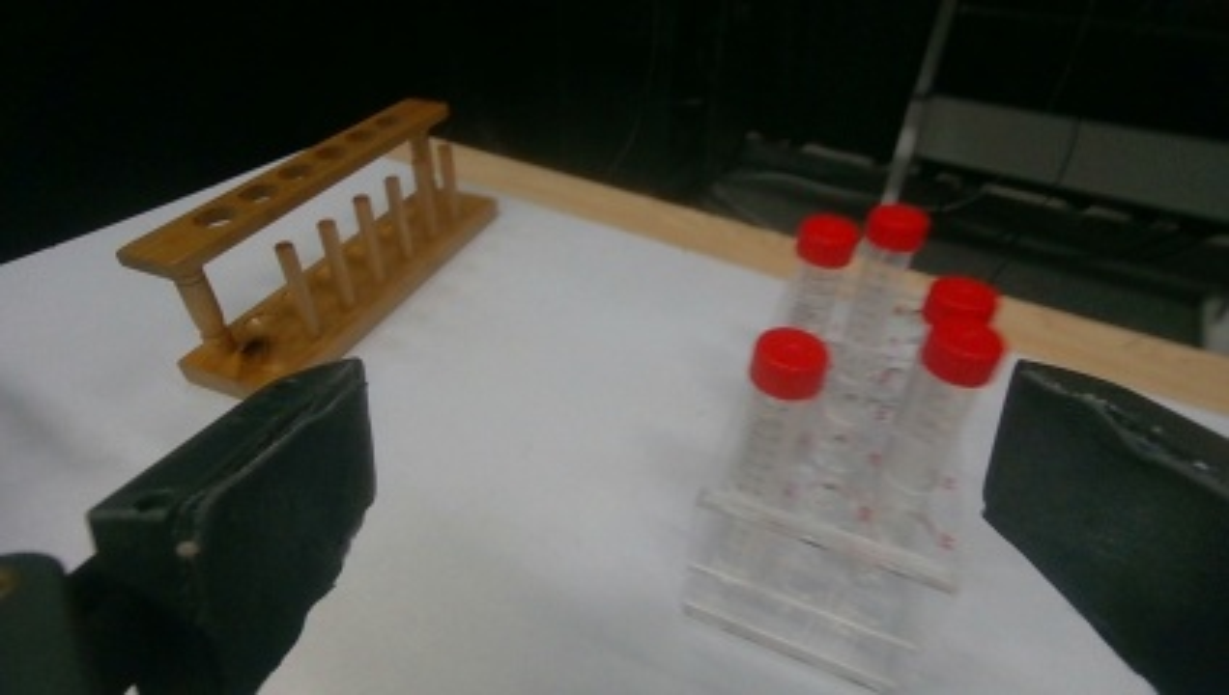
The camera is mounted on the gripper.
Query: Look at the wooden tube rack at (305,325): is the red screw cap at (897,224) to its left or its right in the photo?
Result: Right.
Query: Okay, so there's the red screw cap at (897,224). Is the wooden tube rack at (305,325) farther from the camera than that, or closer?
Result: Farther.
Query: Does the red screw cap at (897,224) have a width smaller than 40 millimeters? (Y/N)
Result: Y.
